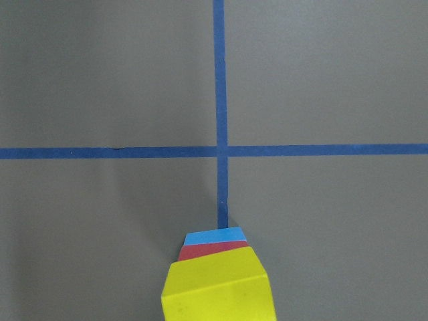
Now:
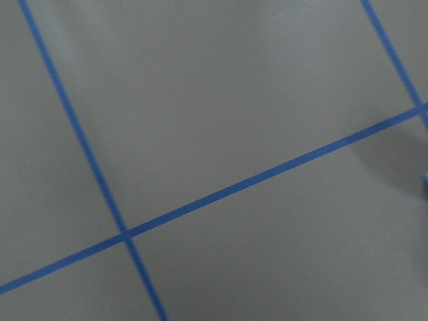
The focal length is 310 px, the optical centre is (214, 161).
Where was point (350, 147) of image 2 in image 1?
[111, 162]
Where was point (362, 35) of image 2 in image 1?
[186, 28]
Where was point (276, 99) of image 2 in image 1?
[44, 63]
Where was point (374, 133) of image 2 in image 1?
[148, 157]
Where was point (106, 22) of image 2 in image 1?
out of view
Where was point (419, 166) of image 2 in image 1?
[187, 221]
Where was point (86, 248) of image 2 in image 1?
out of view
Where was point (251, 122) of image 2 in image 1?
[0, 78]
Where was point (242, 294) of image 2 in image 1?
out of view
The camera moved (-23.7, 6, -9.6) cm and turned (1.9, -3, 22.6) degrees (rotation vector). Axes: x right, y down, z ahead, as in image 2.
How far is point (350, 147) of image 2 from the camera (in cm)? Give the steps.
Match in image 1: (111, 162)
Lens distortion: small
With the camera's turn undone = (111, 162) rotated by (-1.9, 3, -22.6) degrees = (138, 208)
Shift in x = 138 - 350 = -212 px
Pixels from centre = 138 - 214 = -76 px
Depth = (focal length * move right - pixels from centre * move ahead) / shift = (310 * (-23.7) - (-76) * (-9.6)) / (-212) = (-7347 - 729.6) / (-212) = -8076.6 / (-212) = 38.1 cm
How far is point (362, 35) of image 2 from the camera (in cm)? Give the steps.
Match in image 1: (186, 28)
Lens distortion: small
With the camera's turn undone = (186, 28) rotated by (-1.9, 3, -22.6) degrees = (156, 58)
Shift in x = 156 - 362 = -206 px
Pixels from centre = 156 - 214 = -58 px
Depth = (focal length * move right - pixels from centre * move ahead) / shift = (310 * (-23.7) - (-58) * (-9.6)) / (-206) = (-7347 - 556.8) / (-206) = -7903.8 / (-206) = 38.4 cm
